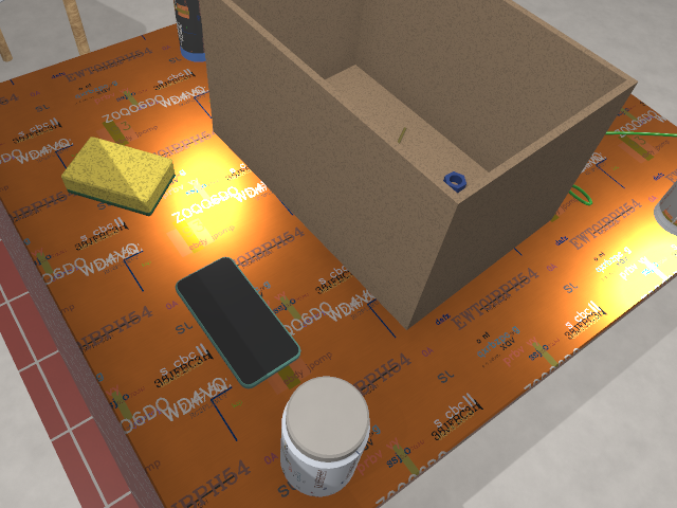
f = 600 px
Q1. Please identify which of the sponge near x=119, y=176 and the spot at pixel x=350, y=418 is nearest the camera.
A1. the spot at pixel x=350, y=418

Q2. Find the depth of the phone near x=238, y=322. (in centimeters) No need to be exact. Don't use digits.
A2. sixty-four centimetres

Q3. Find the depth of the jar near x=323, y=435. (in centimeters) No need to be exact. Don't use digits.
A3. forty-seven centimetres

Q4. Now find how far the phone near x=238, y=322 is from the sponge near x=119, y=176. (in centimeters) No need to be exact. Don't use digits.
A4. twenty-four centimetres

Q5. Distance of the spot at pixel x=67, y=96 from the lens in centimeters? No need to be exact. Don't use digits.
A5. eighty-two centimetres

Q6. How far back from the lens is the nut near x=457, y=180 in centimeters? No need to be exact. Don't use digits.
A6. seventy-nine centimetres

Q7. Which is farther out, the spot at pixel x=99, y=176 or the spot at pixel x=159, y=77?
A7. the spot at pixel x=159, y=77

Q8. Identify the one closer to the camera: the spot at pixel x=211, y=122 or the spot at pixel x=221, y=278.
A8. the spot at pixel x=221, y=278

